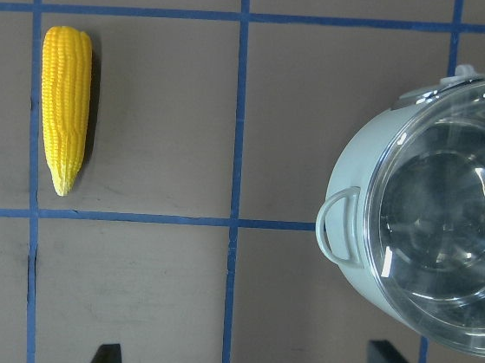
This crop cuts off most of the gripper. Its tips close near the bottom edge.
Along where the gripper points, the separation between its tips and the lid at pixel (424, 223) is 27.3 centimetres.
Along where the gripper points, the separation between its tips and the corn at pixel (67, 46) is 28.9 centimetres.
From the wrist cam's viewpoint, getting the tool on the corn means going up.
The sideways correction needed to align the end effector with the corn is 16.4 centimetres to the left.
The lateral correction needed for the lid at pixel (424, 223) is to the right.
In the gripper's frame, the lid at pixel (424, 223) sits relative to its pointing line, up or down, at 1.1 centimetres up.
